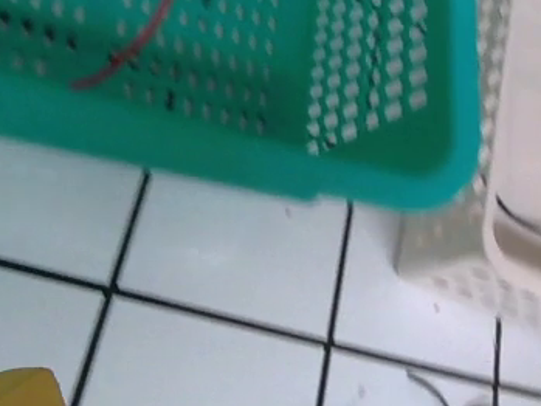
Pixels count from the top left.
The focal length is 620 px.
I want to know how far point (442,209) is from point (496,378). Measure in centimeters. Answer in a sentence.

The distance is about 10.5 cm.

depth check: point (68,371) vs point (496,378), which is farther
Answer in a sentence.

Point (496,378) is further away.

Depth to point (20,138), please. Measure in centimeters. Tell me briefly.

Around 16.1 cm.

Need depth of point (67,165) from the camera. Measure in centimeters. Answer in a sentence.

It's 26.6 cm away.

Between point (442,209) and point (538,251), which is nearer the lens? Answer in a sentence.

It's point (442,209).

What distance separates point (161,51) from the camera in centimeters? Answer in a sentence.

It's 29.2 cm away.

